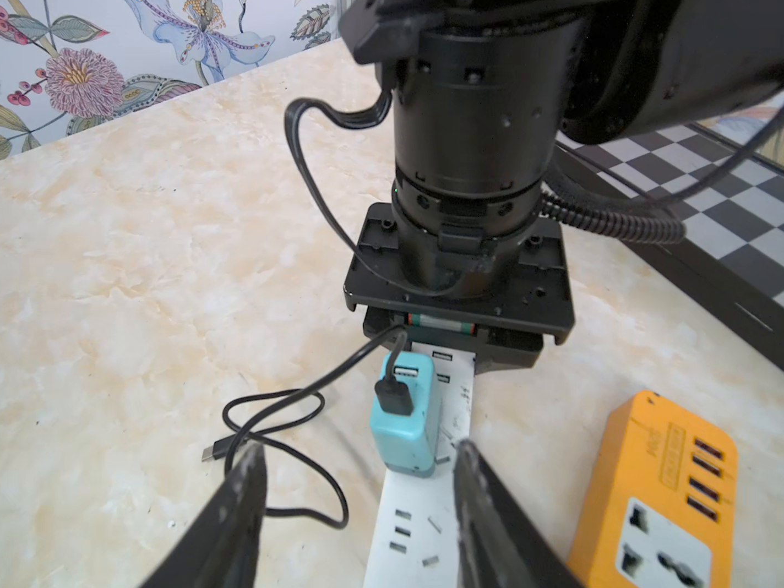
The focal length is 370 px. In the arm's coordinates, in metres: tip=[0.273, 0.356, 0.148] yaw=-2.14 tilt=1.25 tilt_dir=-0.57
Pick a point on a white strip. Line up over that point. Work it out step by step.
White strip: pixel (413, 564)
Where the gripper would land: (363, 559)
Error right in the image ≈ 0.022 m
Error up in the image ≈ -0.005 m
Image right, in the arm's axes = (cos(yaw), sin(yaw)) = (cos(-2.14), sin(-2.14)) = (-0.539, -0.842)
Image up, in the arm's axes = (-sin(yaw), cos(yaw)) = (0.842, -0.539)
Move = error right × image right + error up × image up = 0.022 × (-0.539, -0.842) + (-0.005) × (0.842, -0.539) = (-0.016, -0.016) m
Target = tip + move = (0.273, 0.356) + (-0.016, -0.016) = (0.257, 0.340) m
Distance to move = √((-0.016)² + (-0.016)²) = 0.023 m
Lined up before moving (within 0.02 m)? 0.023 ≥ 0.02, so no
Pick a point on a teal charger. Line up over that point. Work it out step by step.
Teal charger: pixel (406, 435)
Where the gripper would land: (363, 559)
Error right in the image ≈ 0.019 m
Error up in the image ≈ 0.033 m
Image right, in the arm's axes = (cos(yaw), sin(yaw)) = (cos(-2.14), sin(-2.14)) = (-0.539, -0.842)
Image up, in the arm's axes = (-sin(yaw), cos(yaw)) = (0.842, -0.539)
Move = error right × image right + error up × image up = 0.019 × (-0.539, -0.842) + 0.033 × (0.842, -0.539) = (0.018, -0.034) m
Target = tip + move = (0.273, 0.356) + (0.018, -0.034) = (0.291, 0.322) m
Distance to move = √(0.018² + (-0.034)²) = 0.038 m
Lined up before moving (within 0.02 m)? 0.038 ≥ 0.02, so no
